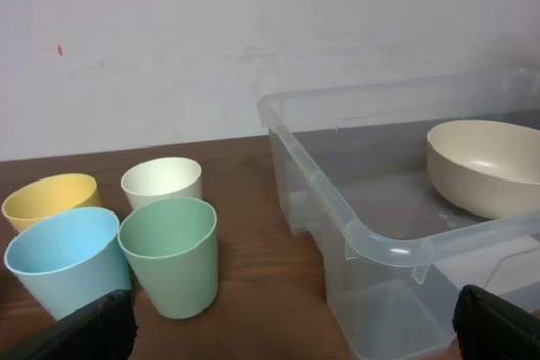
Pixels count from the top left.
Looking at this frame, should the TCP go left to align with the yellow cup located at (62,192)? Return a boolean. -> true
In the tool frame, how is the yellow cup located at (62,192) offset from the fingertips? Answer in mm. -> In the gripper's frame, the offset from the fingertips to the yellow cup located at (62,192) is 228 millimeters to the left, 81 millimeters down and 228 millimeters forward.
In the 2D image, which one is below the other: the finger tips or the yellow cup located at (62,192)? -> In the 2D image, the finger tips are below the yellow cup located at (62,192).
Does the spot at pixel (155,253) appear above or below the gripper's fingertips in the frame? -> The spot at pixel (155,253) appears above the gripper's fingertips in the frame.
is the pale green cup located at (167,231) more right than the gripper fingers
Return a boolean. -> false
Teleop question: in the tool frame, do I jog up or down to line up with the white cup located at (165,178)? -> To aim directly at the white cup located at (165,178), the end effector must shift, in its own frame, down.
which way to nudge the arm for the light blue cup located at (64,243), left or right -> Left, judging by the image.
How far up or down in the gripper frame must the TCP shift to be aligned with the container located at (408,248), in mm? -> For the arm to point straight at the container located at (408,248), its up/down shift in the gripper's own frame is 27 millimeters down.
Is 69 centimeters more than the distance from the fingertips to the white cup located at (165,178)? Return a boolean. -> true
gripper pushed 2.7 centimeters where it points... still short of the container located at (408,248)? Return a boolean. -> true
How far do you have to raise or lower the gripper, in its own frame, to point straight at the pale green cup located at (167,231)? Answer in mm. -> The up/down offset of the pale green cup located at (167,231) from the tool axis, in the gripper's frame, is 101 millimeters down.
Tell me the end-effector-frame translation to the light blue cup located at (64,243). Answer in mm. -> The gripper should go 192 millimeters to the left, 98 millimeters down and 164 millimeters forward.
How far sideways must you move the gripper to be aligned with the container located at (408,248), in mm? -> Close to 59 millimeters to the right.
